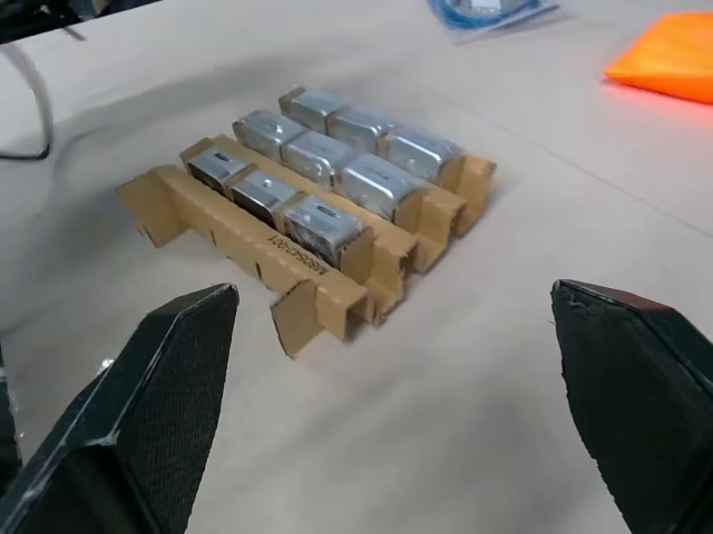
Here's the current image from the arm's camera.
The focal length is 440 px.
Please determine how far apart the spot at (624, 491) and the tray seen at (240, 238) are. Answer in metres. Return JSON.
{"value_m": 0.228}
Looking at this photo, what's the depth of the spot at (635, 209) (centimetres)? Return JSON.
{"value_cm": 28.5}
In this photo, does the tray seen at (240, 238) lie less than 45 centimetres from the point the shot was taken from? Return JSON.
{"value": true}
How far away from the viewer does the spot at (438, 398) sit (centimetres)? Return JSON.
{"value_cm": 21.1}
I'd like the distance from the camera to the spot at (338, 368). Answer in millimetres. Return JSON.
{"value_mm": 230}
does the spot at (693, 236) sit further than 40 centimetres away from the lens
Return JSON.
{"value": false}
